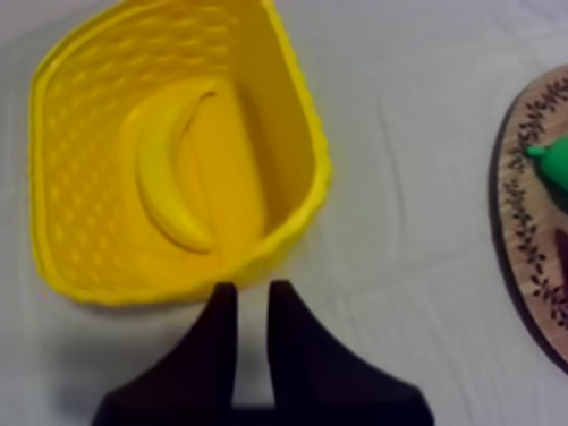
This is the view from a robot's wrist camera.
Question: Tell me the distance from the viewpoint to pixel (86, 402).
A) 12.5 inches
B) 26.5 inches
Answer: A)

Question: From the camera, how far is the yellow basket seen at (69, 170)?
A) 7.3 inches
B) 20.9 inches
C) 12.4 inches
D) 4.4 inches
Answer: C)

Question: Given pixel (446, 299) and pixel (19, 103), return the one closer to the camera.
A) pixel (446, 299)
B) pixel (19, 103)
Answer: A)

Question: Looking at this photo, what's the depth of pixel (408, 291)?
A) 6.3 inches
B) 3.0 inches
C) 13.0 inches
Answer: C)

